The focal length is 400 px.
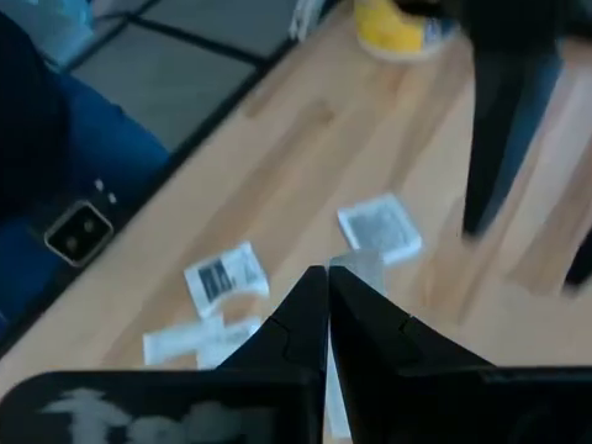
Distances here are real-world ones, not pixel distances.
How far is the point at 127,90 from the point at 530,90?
1960 mm

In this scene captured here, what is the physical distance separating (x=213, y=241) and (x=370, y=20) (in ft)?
0.883

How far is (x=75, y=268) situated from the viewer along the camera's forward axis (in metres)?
0.324

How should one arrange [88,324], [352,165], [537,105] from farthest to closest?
[352,165] > [88,324] > [537,105]

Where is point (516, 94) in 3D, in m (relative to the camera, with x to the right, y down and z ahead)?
(0.065, -0.038, 0.117)

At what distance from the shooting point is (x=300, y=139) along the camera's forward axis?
377 millimetres

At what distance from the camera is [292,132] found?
0.383 meters

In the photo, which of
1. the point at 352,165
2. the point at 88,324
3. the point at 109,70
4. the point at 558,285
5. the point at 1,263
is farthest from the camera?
the point at 109,70

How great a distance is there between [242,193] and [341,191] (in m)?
0.086

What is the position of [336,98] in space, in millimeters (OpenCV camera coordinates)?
(40, -124, 401)

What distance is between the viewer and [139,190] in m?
0.369

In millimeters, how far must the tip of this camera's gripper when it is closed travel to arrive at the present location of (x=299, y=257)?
204

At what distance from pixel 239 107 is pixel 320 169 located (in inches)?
4.70

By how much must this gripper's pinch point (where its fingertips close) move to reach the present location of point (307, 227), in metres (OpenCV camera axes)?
(-0.002, -0.013, 0.217)

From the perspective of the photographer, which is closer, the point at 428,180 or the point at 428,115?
the point at 428,180

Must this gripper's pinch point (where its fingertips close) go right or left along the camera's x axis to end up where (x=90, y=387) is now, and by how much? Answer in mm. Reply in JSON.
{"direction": "left", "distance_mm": 28}

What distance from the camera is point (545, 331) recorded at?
0.260 meters

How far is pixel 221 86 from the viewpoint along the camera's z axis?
1728mm

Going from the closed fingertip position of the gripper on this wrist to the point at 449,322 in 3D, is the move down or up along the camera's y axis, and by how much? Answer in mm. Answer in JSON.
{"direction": "down", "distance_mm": 50}

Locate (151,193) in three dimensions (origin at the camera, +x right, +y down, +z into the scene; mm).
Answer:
(-132, -26, 366)

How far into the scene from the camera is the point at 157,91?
1.773 meters

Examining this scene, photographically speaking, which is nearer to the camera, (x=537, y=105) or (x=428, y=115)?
(x=537, y=105)

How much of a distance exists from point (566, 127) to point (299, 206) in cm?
24.3

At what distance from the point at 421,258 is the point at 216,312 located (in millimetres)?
157

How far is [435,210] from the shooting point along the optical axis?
1.045ft

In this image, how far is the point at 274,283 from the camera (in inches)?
11.97
